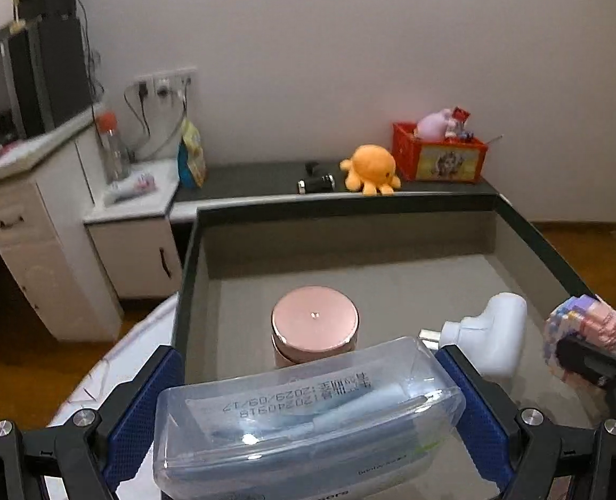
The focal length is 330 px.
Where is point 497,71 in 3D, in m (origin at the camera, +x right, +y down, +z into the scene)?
(0.817, -0.772, 1.088)

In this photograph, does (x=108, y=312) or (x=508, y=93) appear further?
(x=508, y=93)

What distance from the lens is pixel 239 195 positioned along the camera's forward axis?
1.019m

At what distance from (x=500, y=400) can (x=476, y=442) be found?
0.014 meters

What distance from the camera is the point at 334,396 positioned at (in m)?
0.083

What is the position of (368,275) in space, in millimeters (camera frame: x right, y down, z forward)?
(50, 21, 271)

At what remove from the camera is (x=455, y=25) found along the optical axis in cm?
96.8

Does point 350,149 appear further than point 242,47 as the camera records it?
Yes

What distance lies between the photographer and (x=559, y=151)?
1344 mm

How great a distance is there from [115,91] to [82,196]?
436 millimetres

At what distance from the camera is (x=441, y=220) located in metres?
0.285

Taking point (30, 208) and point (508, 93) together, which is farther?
point (508, 93)

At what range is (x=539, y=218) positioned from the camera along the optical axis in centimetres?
160.4

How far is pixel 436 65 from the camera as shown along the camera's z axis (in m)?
1.072

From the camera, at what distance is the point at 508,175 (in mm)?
1414

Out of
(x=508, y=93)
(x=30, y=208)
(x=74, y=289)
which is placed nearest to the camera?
(x=30, y=208)

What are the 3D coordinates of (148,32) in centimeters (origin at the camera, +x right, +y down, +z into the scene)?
(-55.7, -77.2, 87.3)

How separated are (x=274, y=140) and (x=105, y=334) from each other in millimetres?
957

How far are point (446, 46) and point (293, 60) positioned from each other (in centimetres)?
60.6

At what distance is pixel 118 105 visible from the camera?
1.005 metres

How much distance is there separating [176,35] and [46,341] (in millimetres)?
1277

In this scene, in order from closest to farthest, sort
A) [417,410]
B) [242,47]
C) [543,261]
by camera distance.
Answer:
[417,410] → [543,261] → [242,47]

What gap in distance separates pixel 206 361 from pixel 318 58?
1.130m
